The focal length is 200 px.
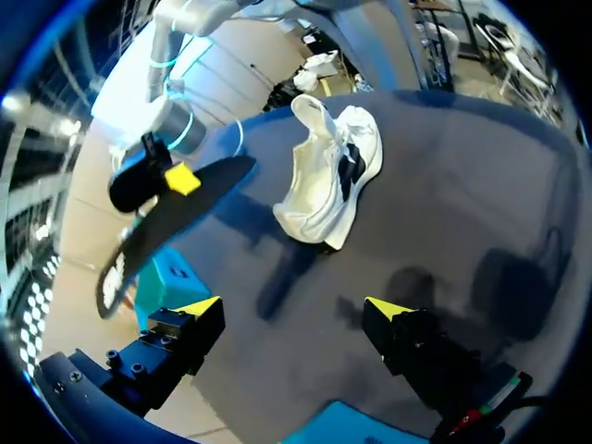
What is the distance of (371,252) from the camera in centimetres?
28.2

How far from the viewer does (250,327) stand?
0.365 meters

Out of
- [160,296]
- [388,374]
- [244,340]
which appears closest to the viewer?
[388,374]

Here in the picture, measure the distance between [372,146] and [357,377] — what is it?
0.375 metres

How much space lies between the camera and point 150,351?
0.140ft

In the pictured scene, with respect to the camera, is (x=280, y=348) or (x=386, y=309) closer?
(x=386, y=309)

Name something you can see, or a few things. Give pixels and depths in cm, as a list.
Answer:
- shoe [332,177]: 25.4 cm

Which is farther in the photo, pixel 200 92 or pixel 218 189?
pixel 200 92

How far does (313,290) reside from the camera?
0.318 meters

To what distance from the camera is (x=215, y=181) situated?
18.4 cm

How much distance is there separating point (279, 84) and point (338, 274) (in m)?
2.594

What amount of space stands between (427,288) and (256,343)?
328mm

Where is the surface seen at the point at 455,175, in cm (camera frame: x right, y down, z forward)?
(25.9, -8.2, 22.7)

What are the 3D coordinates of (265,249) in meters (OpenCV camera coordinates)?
(-0.063, 0.049, 0.415)

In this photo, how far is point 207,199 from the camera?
6.47 inches

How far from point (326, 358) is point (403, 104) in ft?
1.699

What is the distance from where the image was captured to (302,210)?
306 millimetres

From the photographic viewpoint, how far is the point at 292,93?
2.002 metres
